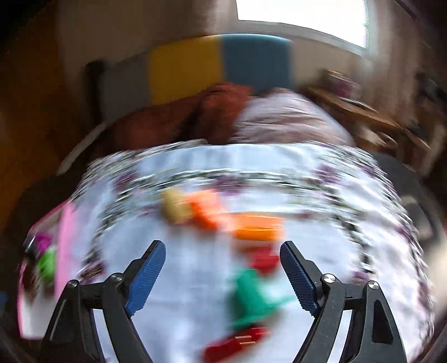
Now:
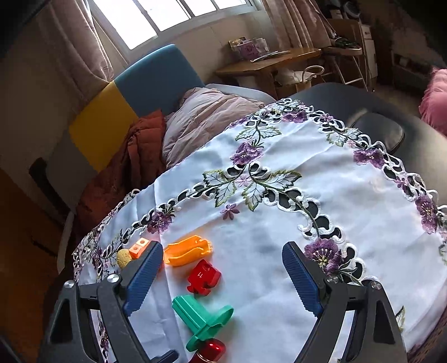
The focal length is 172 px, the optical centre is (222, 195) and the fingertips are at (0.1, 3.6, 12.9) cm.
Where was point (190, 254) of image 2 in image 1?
[261, 232]
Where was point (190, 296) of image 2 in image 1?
[252, 274]
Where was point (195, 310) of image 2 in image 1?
[257, 290]
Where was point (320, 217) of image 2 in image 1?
[368, 256]
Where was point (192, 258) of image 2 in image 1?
[260, 237]
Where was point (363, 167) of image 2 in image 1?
[401, 240]
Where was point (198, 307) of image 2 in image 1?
[259, 288]
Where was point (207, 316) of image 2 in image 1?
[266, 301]
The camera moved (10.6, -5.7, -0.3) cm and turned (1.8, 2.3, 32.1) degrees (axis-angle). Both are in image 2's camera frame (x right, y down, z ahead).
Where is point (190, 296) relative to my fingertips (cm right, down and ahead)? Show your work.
Same point in image 1: (252, 274)
Lens distortion: too large to triangulate
Estimated depth ≈ 17.6 cm
Right of the camera ≈ -3.8 cm
Down from the camera ≈ 11.9 cm
Offset = (right, down, depth) - fingertips = (-3.8, 11.9, 17.6) - (0.1, 3.6, 12.9) = (-3.9, 8.3, 4.7) cm
If I closed now, would that point be between the fingertips? no
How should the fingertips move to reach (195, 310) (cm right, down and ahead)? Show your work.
Same point in image 1: (257, 290)
Lens distortion: too large to triangulate
Estimated depth ≈ 15.5 cm
Right of the camera ≈ -2.9 cm
Down from the camera ≈ 12.5 cm
Offset = (right, down, depth) - fingertips = (-2.9, 12.5, 15.5) - (0.1, 3.6, 12.9) = (-3.0, 8.9, 2.6) cm
If I closed now, would that point be between the fingertips? no
